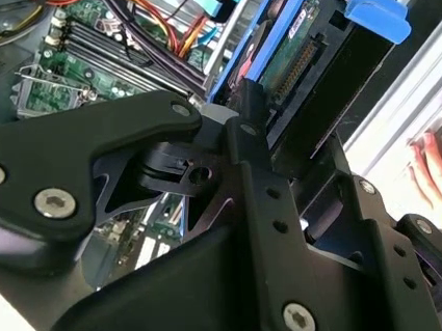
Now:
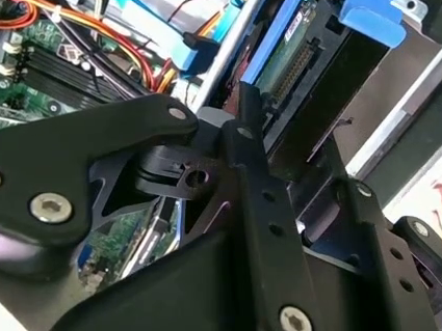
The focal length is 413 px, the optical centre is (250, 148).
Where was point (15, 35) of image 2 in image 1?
[59, 12]
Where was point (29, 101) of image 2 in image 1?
[68, 68]
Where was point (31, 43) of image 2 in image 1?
[73, 18]
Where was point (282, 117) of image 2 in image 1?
moved
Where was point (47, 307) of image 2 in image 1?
on the gripper
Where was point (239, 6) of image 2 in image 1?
out of view
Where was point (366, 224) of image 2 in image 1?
on the gripper
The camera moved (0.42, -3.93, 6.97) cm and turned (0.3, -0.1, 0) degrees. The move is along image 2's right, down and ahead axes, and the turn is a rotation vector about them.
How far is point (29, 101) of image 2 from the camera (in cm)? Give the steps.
In image 1: (68, 68)
Lens distortion: small
With the camera's turn undone = (68, 68) rotated by (-0.3, 0.1, 0) degrees = (69, 70)
Shift in x = 69 − 29 = 40 px
Pixels from centre = 69 − 250 = -181 px
Depth = (focal length × move right − pixels from centre × move ahead) ÷ shift = (413 × 0.42 − (-181) × 6.97) ÷ 40 = (173.46 − (-1261.57)) ÷ 40 = 1435.03 ÷ 40 = 35.9 cm
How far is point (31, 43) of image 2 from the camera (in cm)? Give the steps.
In image 1: (73, 18)
Lens distortion: small
With the camera's turn undone = (73, 18) rotated by (-0.3, 0.1, 0) degrees = (74, 20)
Shift in x = 74 − 31 = 43 px
Pixels from centre = 74 − 250 = -176 px
Depth = (focal length × move right − pixels from centre × move ahead) ÷ shift = (413 × 0.42 − (-176) × 6.97) ÷ 43 = (173.46 − (-1226.72)) ÷ 43 = 1400.18 ÷ 43 = 32.6 cm
